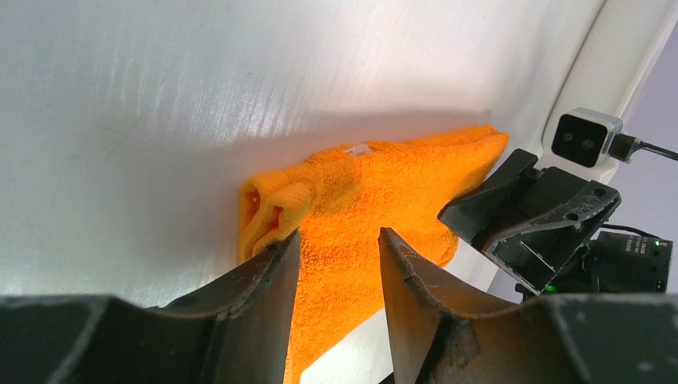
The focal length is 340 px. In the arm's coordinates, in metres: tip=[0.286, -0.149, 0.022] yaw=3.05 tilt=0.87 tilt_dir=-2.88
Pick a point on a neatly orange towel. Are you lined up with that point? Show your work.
Neatly orange towel: pixel (368, 186)
Where the gripper would land if lowered vertically: (317, 222)
Error right in the picture ≈ 0.034 m
Error up in the picture ≈ 0.004 m
Picture right, in the arm's axes = (cos(yaw), sin(yaw)) = (cos(3.05), sin(3.05)) = (-0.996, 0.091)
Picture up, in the arm's axes = (-sin(yaw), cos(yaw)) = (-0.091, -0.996)
Move = error right × picture right + error up × picture up = 0.034 × (-0.996, 0.091) + 0.004 × (-0.091, -0.996) = (-0.034, -0.001) m
Goal = tip + move = (0.286, -0.149) + (-0.034, -0.001) = (0.252, -0.150) m
Length of the move = √((-0.034)² + (-0.001)²) = 0.034 m
Lined up (within 0.02 m)? 0.034 ≥ 0.02, so no
